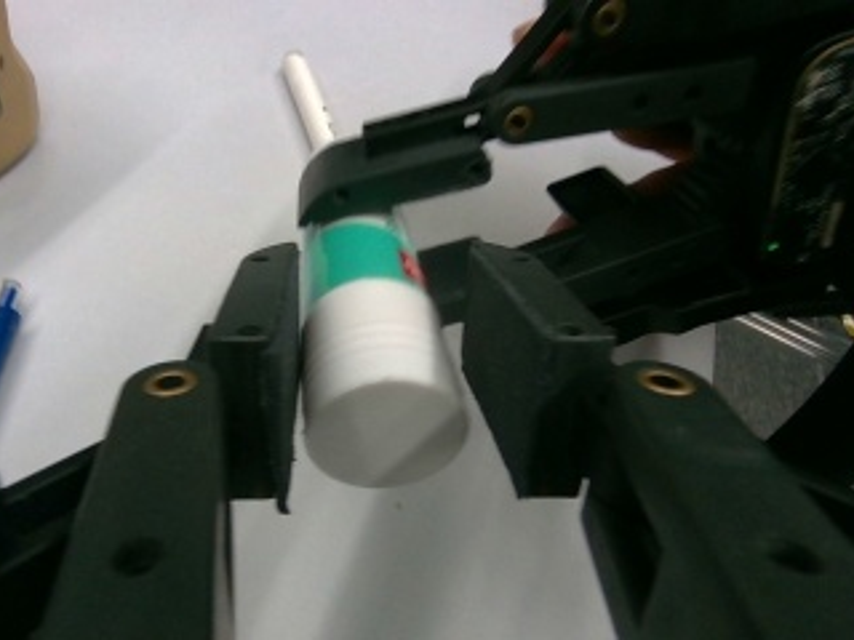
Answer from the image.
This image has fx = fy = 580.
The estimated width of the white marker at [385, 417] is 0.8 inches.
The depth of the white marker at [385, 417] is 3.1 inches.
